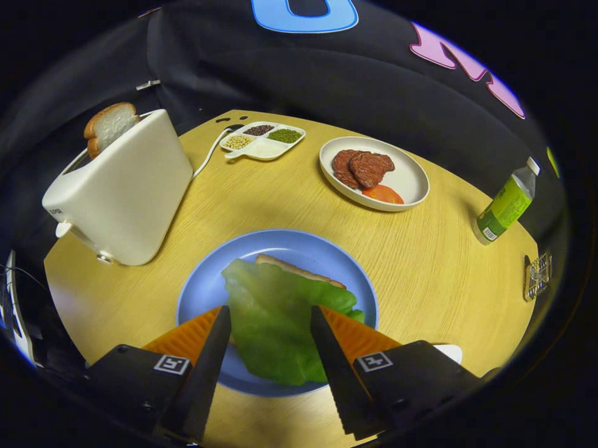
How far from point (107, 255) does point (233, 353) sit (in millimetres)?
206

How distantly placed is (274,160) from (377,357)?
0.375 metres

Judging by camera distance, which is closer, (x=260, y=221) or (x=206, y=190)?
(x=260, y=221)

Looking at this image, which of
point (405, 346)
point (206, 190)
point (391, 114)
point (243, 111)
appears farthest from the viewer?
point (243, 111)

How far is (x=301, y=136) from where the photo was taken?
40.4cm

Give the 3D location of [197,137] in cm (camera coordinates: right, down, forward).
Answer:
(-26.1, -27.3, 45.4)

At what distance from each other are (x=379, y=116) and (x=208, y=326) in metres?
0.571

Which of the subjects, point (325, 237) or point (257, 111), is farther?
point (257, 111)

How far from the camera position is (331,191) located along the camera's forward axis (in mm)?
317

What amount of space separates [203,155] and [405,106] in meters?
0.496

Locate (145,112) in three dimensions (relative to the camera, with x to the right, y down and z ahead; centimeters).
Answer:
(-62.2, -56.5, 55.4)

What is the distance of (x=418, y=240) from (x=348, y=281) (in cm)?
14.0

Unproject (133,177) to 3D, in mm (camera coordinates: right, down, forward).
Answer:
(-185, -65, 171)

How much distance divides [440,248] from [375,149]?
0.260 meters

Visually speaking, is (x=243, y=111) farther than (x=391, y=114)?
Yes

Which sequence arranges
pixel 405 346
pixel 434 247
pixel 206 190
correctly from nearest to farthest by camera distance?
pixel 405 346 → pixel 434 247 → pixel 206 190

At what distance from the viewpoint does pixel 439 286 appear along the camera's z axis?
21.8cm

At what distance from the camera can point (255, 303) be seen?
0.150 m

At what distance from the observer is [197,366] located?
0.195ft

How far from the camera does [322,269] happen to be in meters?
0.220

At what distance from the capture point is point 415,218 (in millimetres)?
289

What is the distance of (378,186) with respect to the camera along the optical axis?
318mm

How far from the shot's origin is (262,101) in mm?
549
